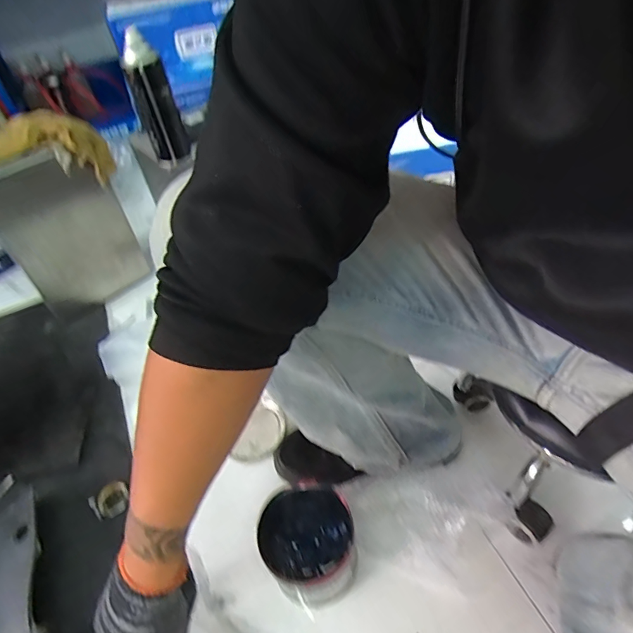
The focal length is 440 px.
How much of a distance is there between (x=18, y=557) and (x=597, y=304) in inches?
28.96

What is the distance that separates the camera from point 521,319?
39.3 centimetres

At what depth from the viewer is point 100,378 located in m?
0.864

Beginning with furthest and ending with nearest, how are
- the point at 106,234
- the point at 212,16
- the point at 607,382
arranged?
1. the point at 212,16
2. the point at 106,234
3. the point at 607,382

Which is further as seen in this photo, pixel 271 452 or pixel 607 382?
pixel 271 452

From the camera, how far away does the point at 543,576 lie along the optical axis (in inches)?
22.38

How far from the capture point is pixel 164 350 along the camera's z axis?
12.07 inches

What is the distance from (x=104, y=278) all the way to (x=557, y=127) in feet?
3.311

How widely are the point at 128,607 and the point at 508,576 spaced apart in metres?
0.464

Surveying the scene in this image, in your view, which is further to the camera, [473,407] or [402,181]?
[473,407]

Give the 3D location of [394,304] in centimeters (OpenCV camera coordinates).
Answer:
(7.1, -1.1, 40.2)

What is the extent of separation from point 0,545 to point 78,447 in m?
0.157

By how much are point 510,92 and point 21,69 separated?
4.666ft

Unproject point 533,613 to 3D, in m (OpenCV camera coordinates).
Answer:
(0.268, 0.366, 0.544)

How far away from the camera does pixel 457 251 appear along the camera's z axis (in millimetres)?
398

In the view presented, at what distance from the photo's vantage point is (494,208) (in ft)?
0.909

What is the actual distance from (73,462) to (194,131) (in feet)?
1.917

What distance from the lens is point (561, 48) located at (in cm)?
17.7

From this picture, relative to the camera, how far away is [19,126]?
0.741 metres

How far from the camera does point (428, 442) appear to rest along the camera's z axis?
0.593m

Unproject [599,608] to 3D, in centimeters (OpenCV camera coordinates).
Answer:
(28.7, 29.6, 44.8)

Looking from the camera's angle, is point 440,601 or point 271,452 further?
point 271,452

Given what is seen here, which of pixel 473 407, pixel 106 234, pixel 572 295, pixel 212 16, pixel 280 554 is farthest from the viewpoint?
pixel 212 16
